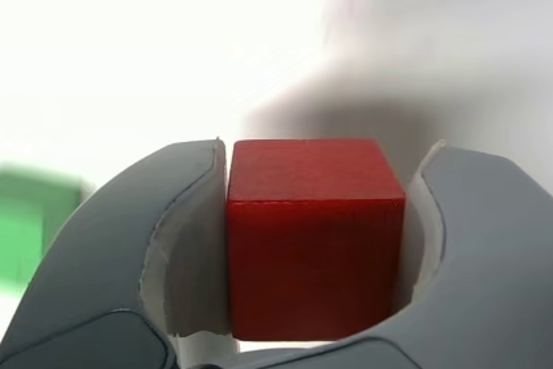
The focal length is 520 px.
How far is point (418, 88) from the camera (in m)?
0.207
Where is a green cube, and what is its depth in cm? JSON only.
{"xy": [11, 215], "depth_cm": 20.9}
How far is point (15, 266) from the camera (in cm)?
21.8
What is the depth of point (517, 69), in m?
0.199
